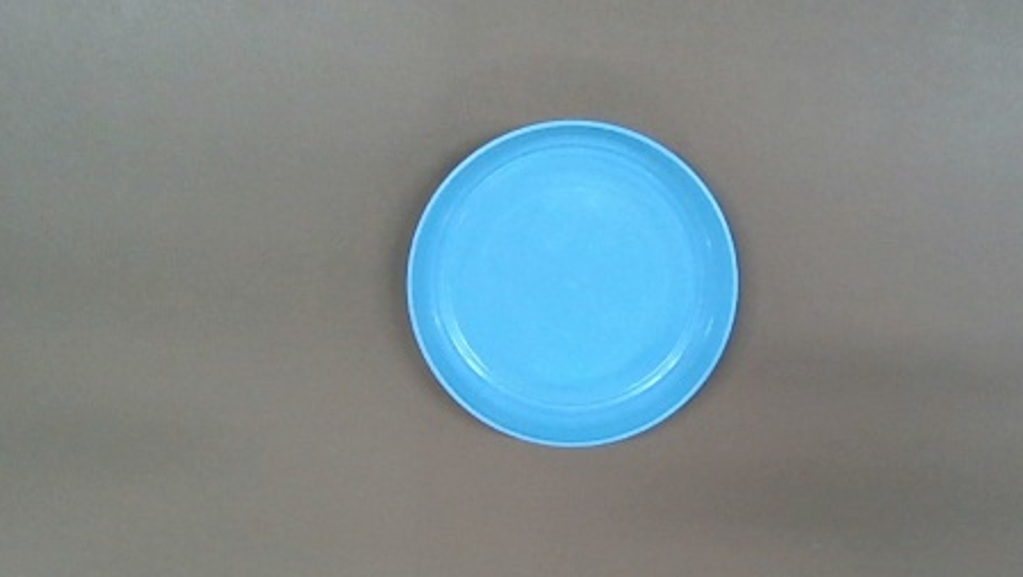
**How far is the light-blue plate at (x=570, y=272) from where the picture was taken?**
I'd estimate 0.54 meters.

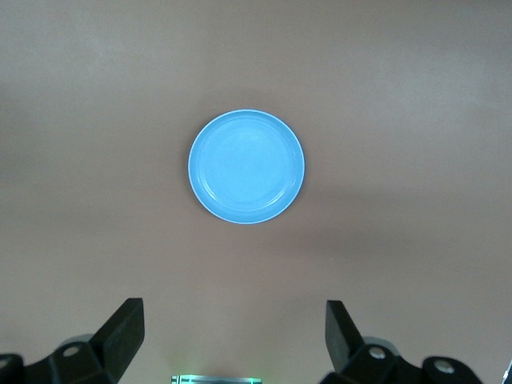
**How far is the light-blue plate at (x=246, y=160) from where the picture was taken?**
I'd estimate 0.54 meters.

